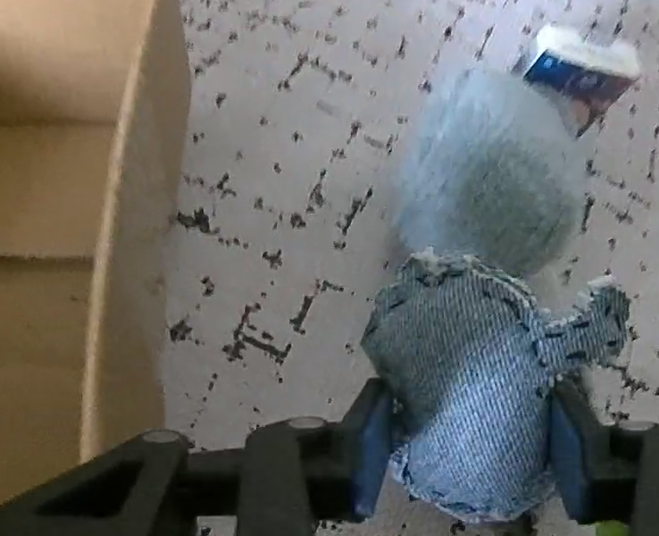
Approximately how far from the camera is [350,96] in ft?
1.040

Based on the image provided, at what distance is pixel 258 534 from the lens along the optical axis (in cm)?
7.4

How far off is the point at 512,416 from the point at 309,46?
25.0 cm

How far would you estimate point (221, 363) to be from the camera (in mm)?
240

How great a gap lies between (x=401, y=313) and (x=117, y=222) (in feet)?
0.238

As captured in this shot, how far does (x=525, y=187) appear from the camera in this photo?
0.221 m

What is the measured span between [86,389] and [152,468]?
1.98 inches

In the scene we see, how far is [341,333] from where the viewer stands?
25.4 centimetres

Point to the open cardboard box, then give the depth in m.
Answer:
[138, 179], 0.185 m

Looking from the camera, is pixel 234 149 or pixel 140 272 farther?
pixel 234 149

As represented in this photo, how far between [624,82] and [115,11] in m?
0.220

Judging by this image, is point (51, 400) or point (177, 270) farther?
point (177, 270)

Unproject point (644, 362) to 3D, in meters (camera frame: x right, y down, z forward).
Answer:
(0.143, 0.045, 0.279)

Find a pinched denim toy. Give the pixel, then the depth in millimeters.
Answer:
(479, 381), 132 millimeters

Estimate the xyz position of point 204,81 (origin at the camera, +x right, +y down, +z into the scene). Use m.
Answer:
(-0.063, -0.087, 0.307)

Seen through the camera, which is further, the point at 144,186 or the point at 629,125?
the point at 629,125

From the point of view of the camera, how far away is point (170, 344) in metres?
0.242

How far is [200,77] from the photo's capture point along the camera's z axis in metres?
0.309

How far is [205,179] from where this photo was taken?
0.280 meters
